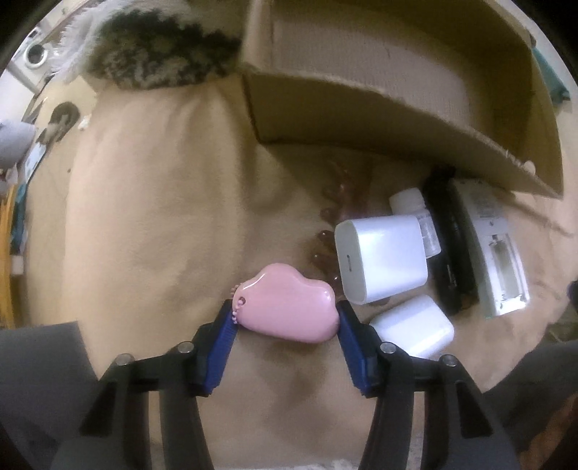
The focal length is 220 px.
The spot at (245, 127) and the spot at (351, 294) differ in depth, and the closer of them is the spot at (351, 294).
The range from the camera to the spot at (288, 188) is 13.5 cm.
The distance from the spot at (268, 233) to the spot at (288, 188) is 3.1 cm.
Straight-line distance, the spot at (245, 127) to the spot at (355, 137): 7.6 cm.
Seen from the camera, the spot at (343, 250) lies at a depth of 11.4 cm.
